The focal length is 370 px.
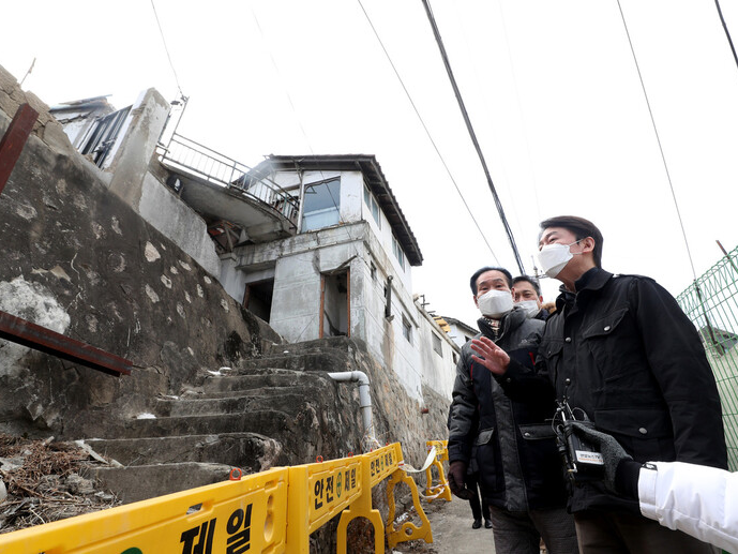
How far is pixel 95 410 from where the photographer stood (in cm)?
276

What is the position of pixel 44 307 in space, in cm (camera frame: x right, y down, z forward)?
(-241, 22, 265)

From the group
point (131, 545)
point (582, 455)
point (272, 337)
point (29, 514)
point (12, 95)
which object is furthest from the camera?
point (272, 337)

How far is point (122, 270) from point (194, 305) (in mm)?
1016

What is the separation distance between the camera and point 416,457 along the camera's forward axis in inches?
319

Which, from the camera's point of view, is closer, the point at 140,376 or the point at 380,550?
the point at 380,550

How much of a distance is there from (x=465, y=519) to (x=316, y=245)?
228 inches

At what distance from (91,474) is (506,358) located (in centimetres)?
245

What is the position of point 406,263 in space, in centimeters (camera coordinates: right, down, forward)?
(121, -46, 1218)

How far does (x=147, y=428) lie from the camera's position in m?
2.92

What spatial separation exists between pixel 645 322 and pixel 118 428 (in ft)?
11.5

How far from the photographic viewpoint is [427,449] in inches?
369

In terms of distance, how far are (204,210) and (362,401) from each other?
5.81 m

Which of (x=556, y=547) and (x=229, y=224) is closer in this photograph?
(x=556, y=547)

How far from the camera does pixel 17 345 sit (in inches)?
95.2

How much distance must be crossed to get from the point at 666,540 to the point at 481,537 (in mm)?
3328

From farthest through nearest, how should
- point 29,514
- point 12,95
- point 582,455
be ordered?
point 12,95
point 29,514
point 582,455

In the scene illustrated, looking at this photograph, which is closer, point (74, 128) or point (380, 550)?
point (380, 550)

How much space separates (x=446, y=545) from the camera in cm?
373

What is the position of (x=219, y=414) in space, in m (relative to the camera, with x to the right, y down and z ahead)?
(-1.21, 1.10, 2.92)

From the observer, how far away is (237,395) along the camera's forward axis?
3584mm

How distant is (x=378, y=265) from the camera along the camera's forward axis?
28.8ft

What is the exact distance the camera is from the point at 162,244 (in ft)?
13.9
